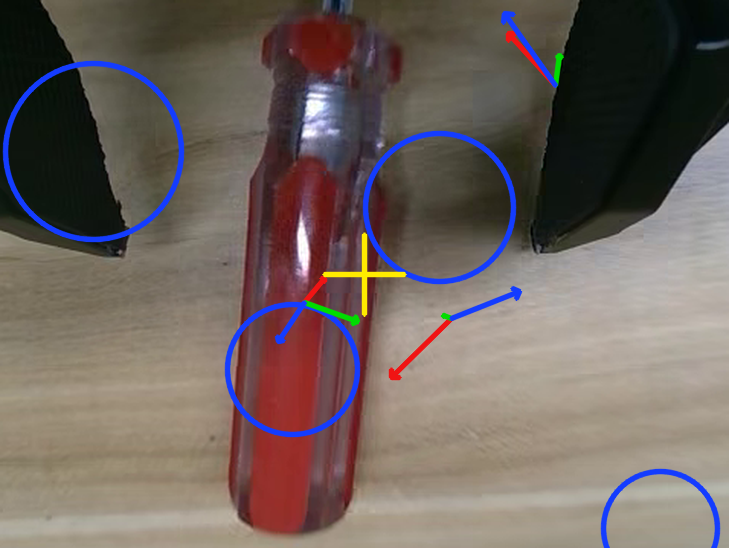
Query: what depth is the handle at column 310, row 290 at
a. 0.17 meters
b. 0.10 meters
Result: b
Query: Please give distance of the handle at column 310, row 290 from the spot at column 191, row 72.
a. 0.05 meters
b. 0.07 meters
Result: a
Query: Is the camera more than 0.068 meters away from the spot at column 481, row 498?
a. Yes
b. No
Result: a
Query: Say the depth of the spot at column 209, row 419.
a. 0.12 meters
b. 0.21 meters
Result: a
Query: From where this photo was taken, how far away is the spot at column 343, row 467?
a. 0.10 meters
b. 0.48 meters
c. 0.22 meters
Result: a
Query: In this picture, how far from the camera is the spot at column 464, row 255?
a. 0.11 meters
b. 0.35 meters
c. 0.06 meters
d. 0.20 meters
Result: a
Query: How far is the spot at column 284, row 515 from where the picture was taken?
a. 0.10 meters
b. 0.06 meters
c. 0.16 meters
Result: a
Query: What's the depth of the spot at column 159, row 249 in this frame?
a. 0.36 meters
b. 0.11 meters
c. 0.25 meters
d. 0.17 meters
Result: b
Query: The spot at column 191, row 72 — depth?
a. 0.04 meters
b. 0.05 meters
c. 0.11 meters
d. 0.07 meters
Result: c
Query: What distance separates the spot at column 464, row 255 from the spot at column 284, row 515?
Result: 0.05 meters
